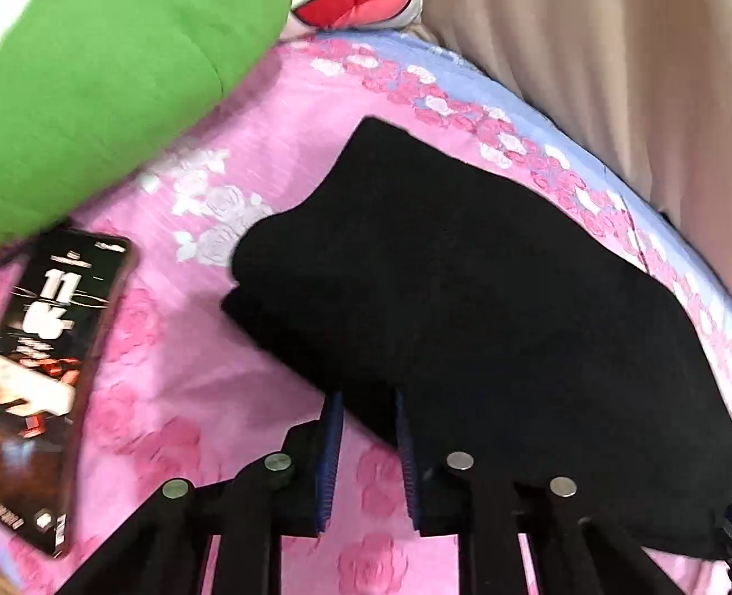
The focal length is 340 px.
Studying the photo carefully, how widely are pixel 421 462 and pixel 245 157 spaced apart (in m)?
0.213

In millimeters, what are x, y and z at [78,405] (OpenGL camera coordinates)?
(-128, -46, -106)

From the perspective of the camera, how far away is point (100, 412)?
0.114 metres

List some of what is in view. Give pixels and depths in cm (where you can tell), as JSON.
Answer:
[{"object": "green plush cushion", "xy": [74, 75]}, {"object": "beige curtain", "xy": [647, 85]}, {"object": "pink flowered bedspread", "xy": [168, 381], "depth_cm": 13.2}, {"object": "phone", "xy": [40, 381]}]

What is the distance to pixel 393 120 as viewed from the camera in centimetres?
28.5

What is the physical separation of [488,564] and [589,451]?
0.573 ft

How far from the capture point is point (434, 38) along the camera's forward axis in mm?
412

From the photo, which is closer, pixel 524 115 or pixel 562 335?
pixel 562 335

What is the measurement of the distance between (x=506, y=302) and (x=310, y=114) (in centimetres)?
21.2

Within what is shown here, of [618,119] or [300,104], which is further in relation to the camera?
[618,119]

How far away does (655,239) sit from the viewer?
35.1 cm

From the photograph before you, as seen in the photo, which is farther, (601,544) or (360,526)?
(360,526)

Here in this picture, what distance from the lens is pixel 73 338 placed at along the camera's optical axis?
116mm

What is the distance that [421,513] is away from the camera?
0.065 m

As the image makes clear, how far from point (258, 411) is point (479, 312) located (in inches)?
4.94

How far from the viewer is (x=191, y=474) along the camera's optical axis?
11.6 cm

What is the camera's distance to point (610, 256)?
24.2 cm

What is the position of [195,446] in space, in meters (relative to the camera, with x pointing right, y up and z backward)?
(-0.073, -0.063, -0.123)
